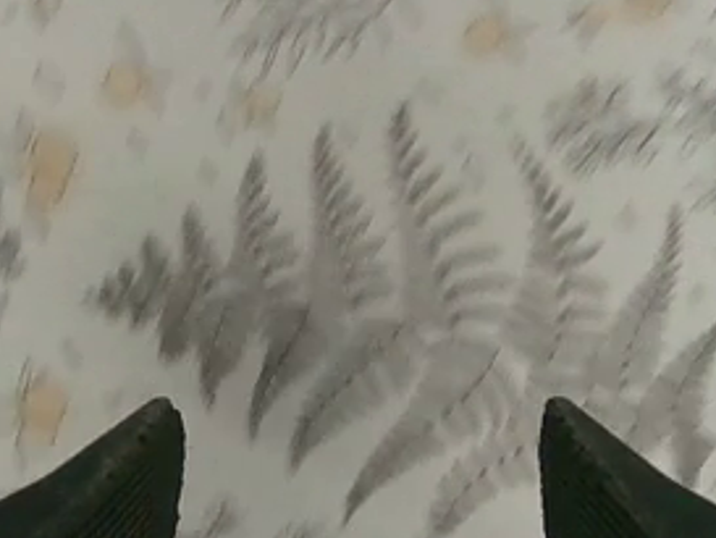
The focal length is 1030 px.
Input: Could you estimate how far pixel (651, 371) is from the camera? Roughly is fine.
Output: 0.25 meters.
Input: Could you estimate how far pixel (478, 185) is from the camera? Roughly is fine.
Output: 0.25 meters.
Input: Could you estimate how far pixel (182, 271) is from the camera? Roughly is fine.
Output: 0.25 meters.
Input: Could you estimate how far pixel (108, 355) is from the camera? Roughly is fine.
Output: 0.25 meters.
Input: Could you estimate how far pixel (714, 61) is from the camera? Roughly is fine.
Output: 0.25 meters.
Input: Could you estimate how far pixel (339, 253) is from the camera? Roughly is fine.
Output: 0.25 meters.
